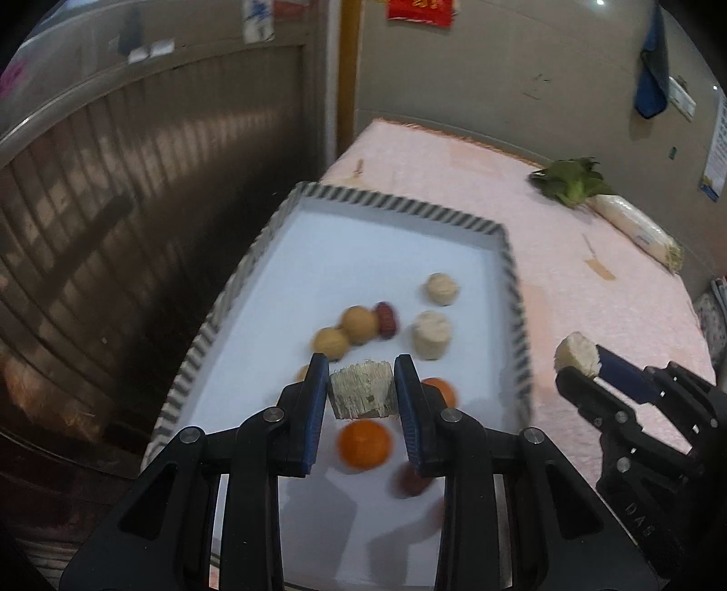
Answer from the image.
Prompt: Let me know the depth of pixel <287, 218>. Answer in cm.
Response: 26.7 centimetres

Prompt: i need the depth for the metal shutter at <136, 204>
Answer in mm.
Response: 209 millimetres

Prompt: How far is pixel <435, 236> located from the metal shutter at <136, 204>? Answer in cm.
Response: 32.3 centimetres

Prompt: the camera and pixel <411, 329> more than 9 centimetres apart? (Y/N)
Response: Y

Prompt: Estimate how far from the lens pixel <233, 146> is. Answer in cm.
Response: 33.9 centimetres

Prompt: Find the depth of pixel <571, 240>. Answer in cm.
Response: 33.3 centimetres

